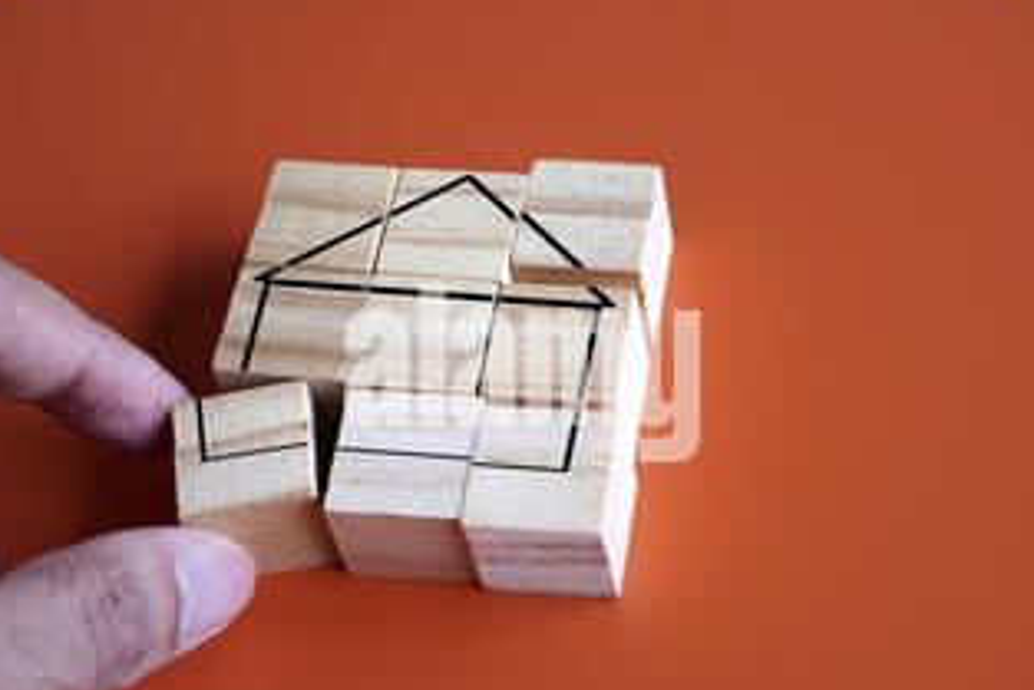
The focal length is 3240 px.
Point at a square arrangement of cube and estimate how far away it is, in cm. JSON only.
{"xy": [434, 374], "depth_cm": 57.2}
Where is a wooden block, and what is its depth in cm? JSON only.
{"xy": [550, 500], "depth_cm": 55.4}
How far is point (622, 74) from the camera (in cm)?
65.1
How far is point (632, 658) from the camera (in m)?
0.563
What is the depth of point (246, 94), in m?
0.659
